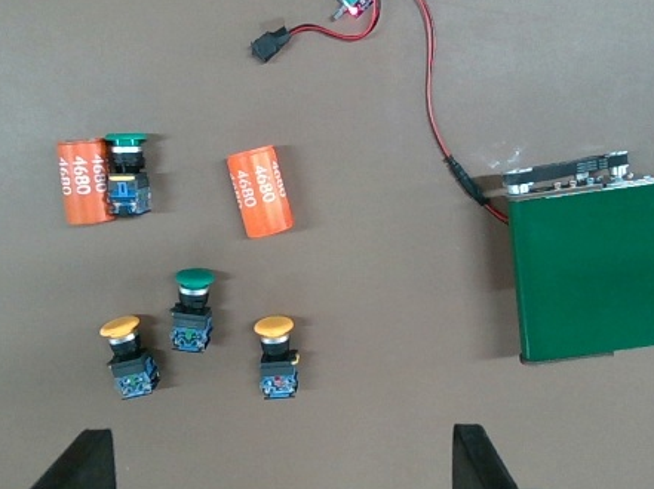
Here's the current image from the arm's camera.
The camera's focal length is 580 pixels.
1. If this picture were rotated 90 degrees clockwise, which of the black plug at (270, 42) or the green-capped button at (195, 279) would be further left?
the green-capped button
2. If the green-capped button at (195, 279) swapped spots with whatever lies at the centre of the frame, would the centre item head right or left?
left
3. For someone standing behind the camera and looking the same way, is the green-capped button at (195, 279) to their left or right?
left
